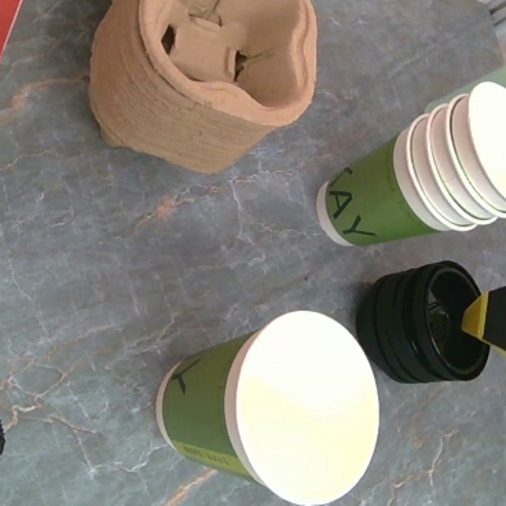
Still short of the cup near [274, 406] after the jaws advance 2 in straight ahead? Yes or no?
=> yes
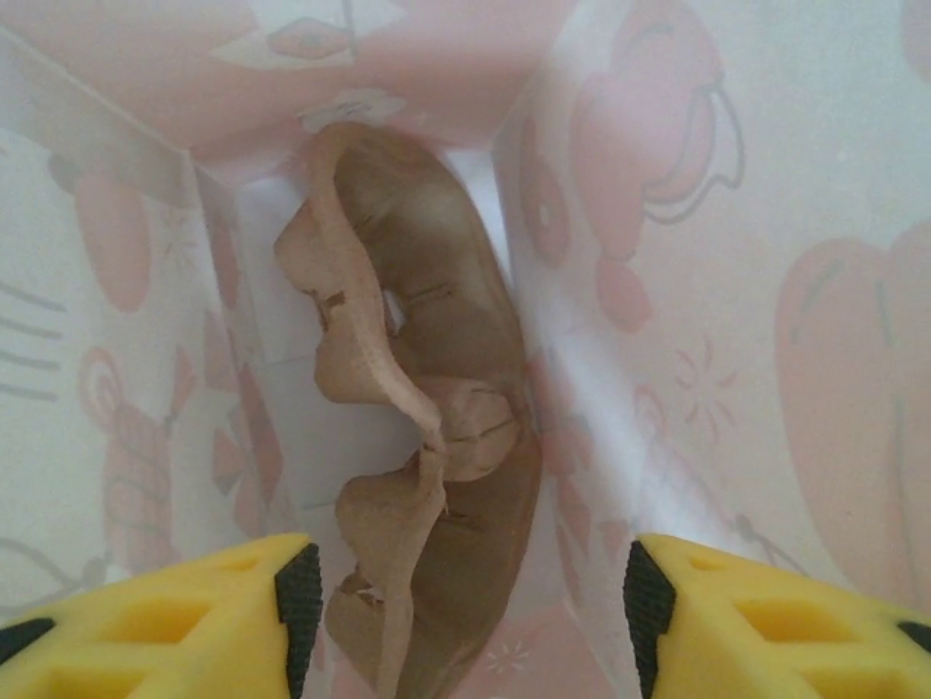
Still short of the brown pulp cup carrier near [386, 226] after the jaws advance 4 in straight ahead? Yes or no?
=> yes
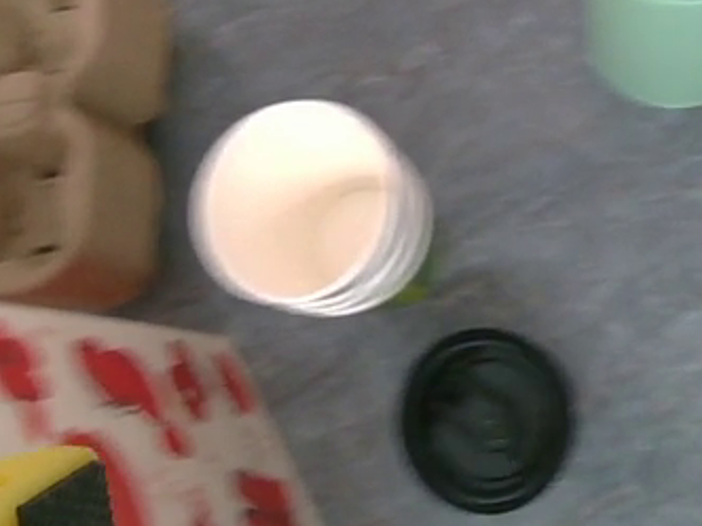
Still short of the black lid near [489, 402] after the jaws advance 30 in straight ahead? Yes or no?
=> no
